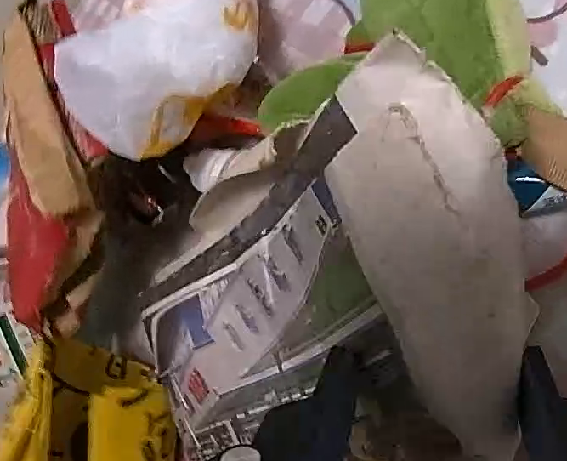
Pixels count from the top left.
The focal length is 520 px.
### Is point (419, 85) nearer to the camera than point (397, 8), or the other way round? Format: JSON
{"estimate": "point (419, 85)"}

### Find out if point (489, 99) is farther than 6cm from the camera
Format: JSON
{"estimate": true}

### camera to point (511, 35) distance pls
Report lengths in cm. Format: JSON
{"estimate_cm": 12.4}

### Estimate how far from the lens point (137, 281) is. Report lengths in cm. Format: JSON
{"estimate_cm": 22.1}

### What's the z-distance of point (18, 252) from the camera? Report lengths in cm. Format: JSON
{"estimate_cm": 19.6}

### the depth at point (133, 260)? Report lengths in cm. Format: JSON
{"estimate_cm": 22.4}

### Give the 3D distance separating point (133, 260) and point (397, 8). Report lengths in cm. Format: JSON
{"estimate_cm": 14.9}

